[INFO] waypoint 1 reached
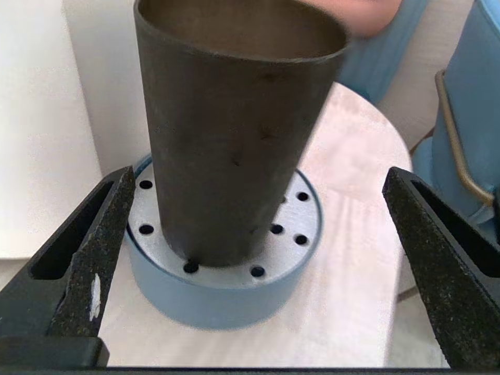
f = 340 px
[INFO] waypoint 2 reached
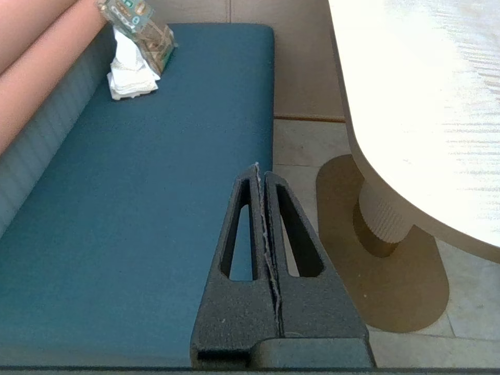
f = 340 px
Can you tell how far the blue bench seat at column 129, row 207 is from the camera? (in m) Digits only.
0.709
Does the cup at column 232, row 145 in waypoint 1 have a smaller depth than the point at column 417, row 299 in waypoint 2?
yes
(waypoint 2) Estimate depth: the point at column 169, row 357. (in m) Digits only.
0.531
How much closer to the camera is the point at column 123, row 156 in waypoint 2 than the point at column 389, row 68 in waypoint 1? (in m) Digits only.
0.189
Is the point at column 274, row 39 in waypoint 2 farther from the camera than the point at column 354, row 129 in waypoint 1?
yes
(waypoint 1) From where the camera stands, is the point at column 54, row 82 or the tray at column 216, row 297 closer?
point at column 54, row 82
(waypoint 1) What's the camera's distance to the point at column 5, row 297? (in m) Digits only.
0.070
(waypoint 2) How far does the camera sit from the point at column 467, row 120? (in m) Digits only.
0.426
